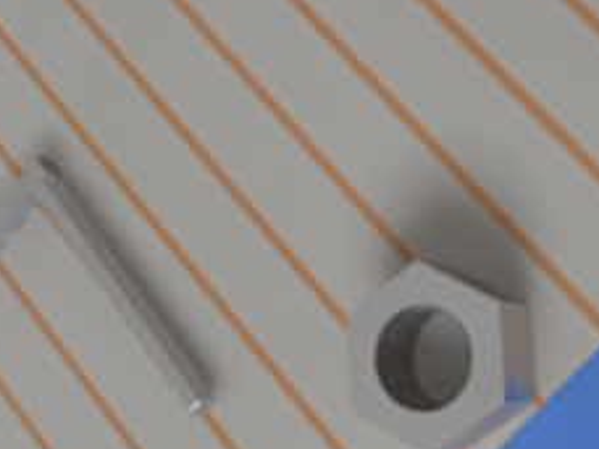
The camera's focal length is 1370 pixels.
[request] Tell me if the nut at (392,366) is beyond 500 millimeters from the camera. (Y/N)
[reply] N
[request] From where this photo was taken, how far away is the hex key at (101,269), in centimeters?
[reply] Maybe 24.8 centimeters.
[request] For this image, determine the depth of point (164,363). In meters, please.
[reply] It's 0.239 meters away.
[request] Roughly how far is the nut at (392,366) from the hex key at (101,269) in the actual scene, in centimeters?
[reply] roughly 6.2 centimeters
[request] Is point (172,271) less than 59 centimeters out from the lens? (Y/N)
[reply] Y
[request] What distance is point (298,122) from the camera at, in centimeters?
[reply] Point (298,122) sits about 23.5 centimeters away.
